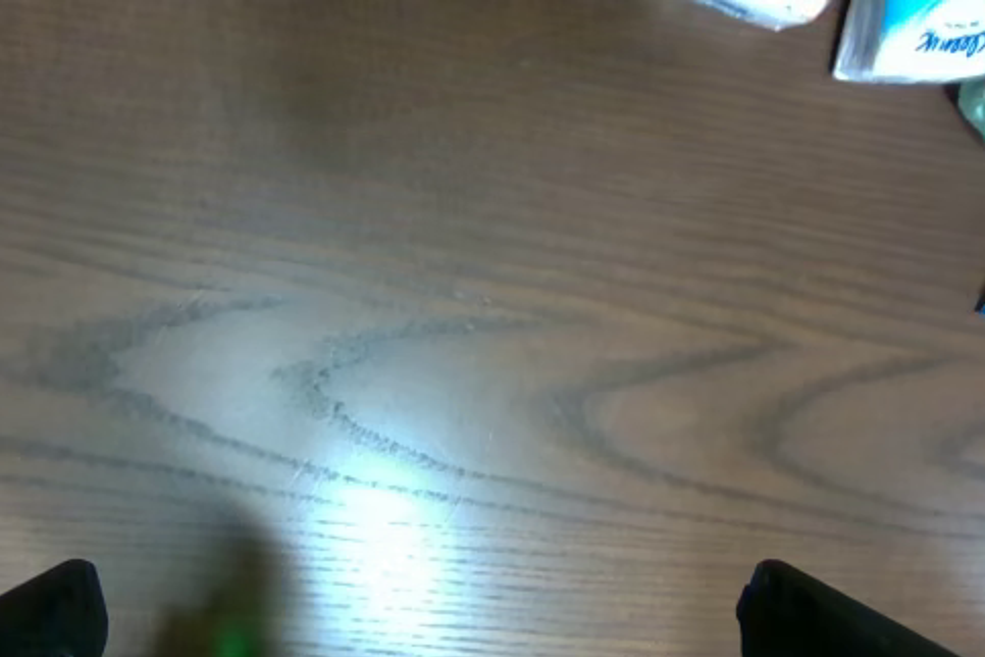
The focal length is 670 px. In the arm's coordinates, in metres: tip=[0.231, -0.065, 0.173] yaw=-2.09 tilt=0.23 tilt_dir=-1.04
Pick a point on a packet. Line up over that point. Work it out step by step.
Packet: at (912, 41)
Where the gripper would land: (362, 334)
Error right in the image ≈ 0.193 m
Error up in the image ≈ 0.110 m
Image right, in the arm's axes = (cos(yaw), sin(yaw)) = (cos(-2.09), sin(-2.09)) = (-0.496, -0.868)
Image up, in the arm's axes = (-sin(yaw), cos(yaw)) = (0.868, -0.496)
Move = error right × image right + error up × image up = 0.193 × (-0.496, -0.868) + 0.110 × (0.868, -0.496) = (0.000, -0.222) m
Goal = tip + move = (0.231, -0.065) + (0.000, -0.222) = (0.231, -0.287) m
Distance to move = √(0.000² + (-0.222)²) = 0.222 m
Already lined up (within 0.02 m)? 0.222 ≥ 0.02, so no
